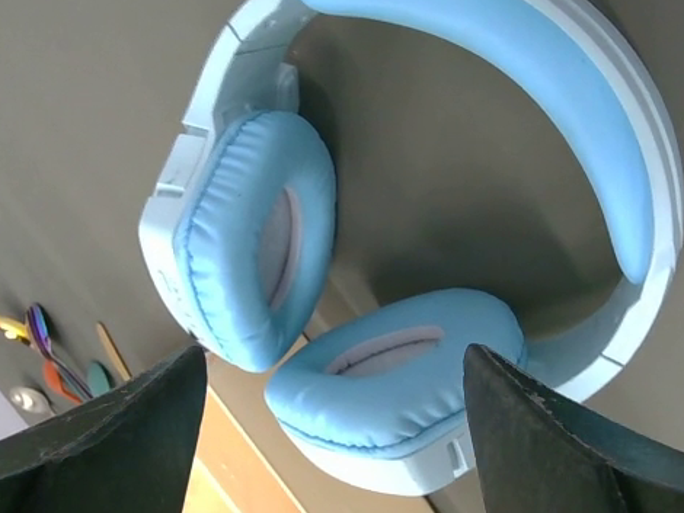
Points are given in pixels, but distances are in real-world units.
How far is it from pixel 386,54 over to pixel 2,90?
Close to 12.6 inches.
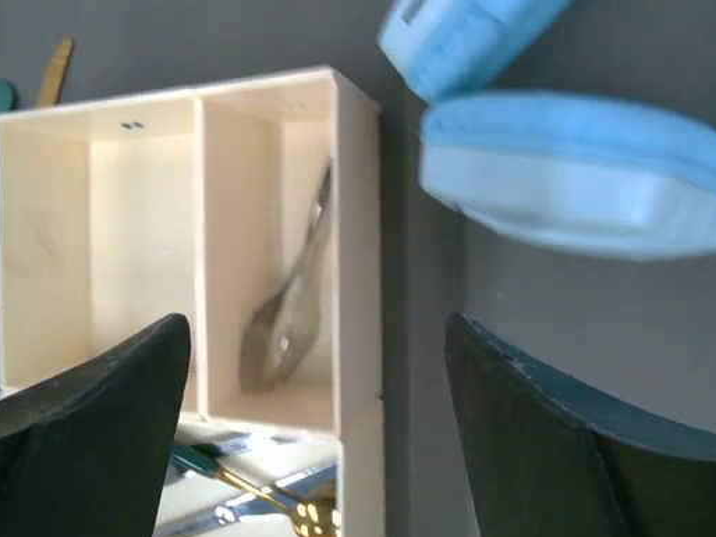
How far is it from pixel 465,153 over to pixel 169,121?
Close to 7.5 inches.
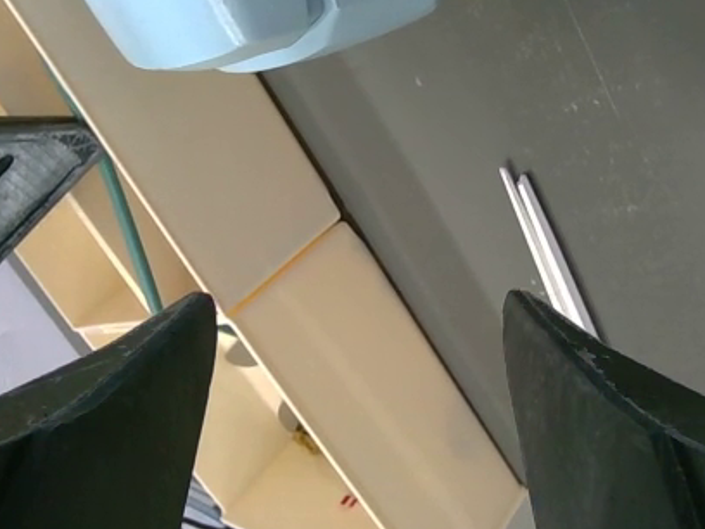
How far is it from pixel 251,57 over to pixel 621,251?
Close to 5.3 inches.
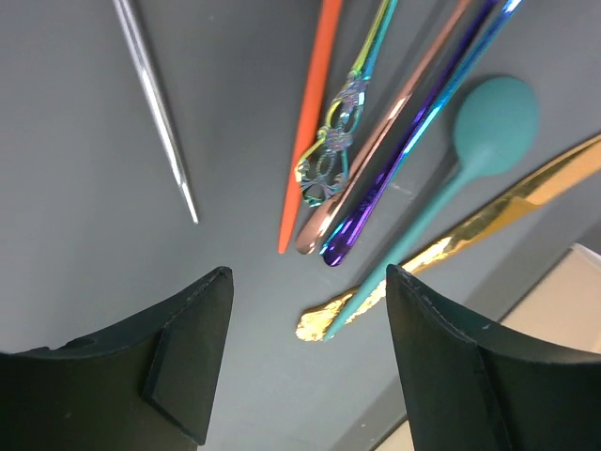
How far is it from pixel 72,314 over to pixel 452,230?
Close to 9.4 inches.
